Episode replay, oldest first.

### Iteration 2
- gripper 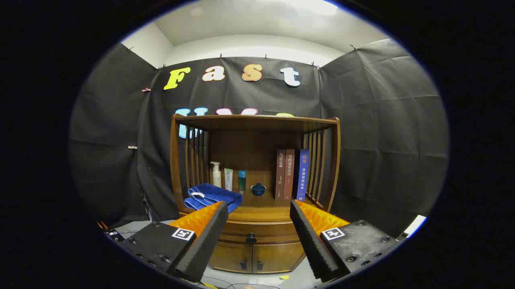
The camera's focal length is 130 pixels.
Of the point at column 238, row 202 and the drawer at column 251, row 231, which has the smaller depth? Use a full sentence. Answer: Between the point at column 238, row 202 and the drawer at column 251, row 231, the one that comes first in depth is the drawer at column 251, row 231.
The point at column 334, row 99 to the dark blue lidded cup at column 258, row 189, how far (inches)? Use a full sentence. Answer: The segment joining the point at column 334, row 99 and the dark blue lidded cup at column 258, row 189 has a length of 43.1 inches.

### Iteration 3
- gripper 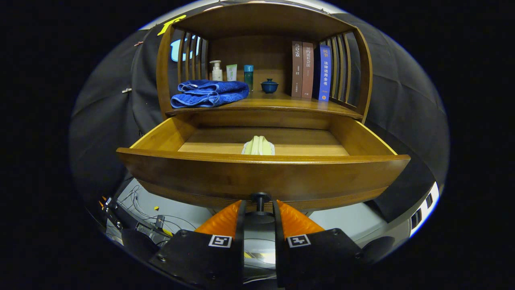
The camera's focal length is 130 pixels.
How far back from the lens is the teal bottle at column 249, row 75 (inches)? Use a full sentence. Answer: The estimated depth of the teal bottle at column 249, row 75 from the camera is 17.3 inches.
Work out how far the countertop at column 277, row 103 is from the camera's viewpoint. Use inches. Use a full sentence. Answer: The countertop at column 277, row 103 lies at roughly 12.1 inches from the camera.
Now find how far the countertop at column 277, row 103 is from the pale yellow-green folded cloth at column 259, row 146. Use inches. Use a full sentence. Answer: The 3D distance between the pale yellow-green folded cloth at column 259, row 146 and the countertop at column 277, row 103 comes to 5.4 inches.

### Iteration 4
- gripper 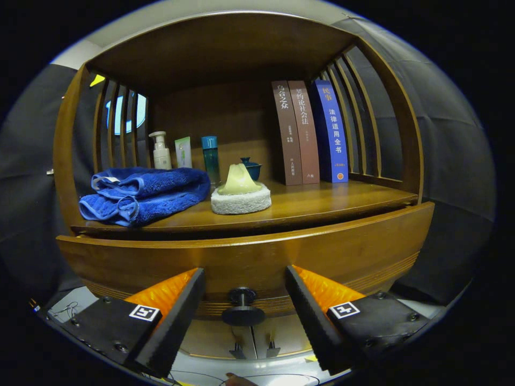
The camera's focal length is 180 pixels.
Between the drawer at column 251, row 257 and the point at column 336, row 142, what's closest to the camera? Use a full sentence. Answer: From the camera's viewpoint, the closer of the drawer at column 251, row 257 and the point at column 336, row 142 is the drawer at column 251, row 257.
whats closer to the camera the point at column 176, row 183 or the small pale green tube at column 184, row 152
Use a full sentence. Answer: Between the point at column 176, row 183 and the small pale green tube at column 184, row 152, the one more in the foreground is the point at column 176, row 183.
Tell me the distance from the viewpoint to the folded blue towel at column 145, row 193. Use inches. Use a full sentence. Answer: The z-distance from the camera to the folded blue towel at column 145, row 193 is 7.1 inches.
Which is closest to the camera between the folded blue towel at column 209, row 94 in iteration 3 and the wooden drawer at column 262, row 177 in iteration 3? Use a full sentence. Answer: The nearer to the camera, of the folded blue towel at column 209, row 94 in iteration 3 and the wooden drawer at column 262, row 177 in iteration 3, is the wooden drawer.
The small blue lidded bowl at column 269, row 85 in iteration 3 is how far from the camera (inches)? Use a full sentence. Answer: The distance between the lens and the small blue lidded bowl at column 269, row 85 in iteration 3 is 17.1 inches.
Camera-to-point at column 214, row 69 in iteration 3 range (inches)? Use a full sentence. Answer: Along the camera's viewing axis, the point at column 214, row 69 in iteration 3 is 16.5 inches out.
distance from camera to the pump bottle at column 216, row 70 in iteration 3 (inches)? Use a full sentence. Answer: Along the camera's viewing axis, the pump bottle at column 216, row 70 in iteration 3 is 16.6 inches out.
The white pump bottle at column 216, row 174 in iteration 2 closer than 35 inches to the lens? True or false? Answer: True
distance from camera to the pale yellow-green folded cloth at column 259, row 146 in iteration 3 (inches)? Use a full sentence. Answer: The camera sees the pale yellow-green folded cloth at column 259, row 146 in iteration 3 at a depth of 10.9 inches.
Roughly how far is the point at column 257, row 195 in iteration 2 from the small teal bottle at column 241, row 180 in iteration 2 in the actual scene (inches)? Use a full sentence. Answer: The point at column 257, row 195 in iteration 2 and the small teal bottle at column 241, row 180 in iteration 2 are 4.6 inches apart.
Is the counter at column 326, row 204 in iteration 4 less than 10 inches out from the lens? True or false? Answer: True
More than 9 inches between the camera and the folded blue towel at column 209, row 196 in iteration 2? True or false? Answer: True
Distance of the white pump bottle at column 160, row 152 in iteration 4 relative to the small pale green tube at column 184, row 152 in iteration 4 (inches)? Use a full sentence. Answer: The segment joining the small pale green tube at column 184, row 152 in iteration 4 and the white pump bottle at column 160, row 152 in iteration 4 has a length of 2.6 inches.
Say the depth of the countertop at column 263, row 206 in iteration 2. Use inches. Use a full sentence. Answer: The range from the camera to the countertop at column 263, row 206 in iteration 2 is 19.4 inches.
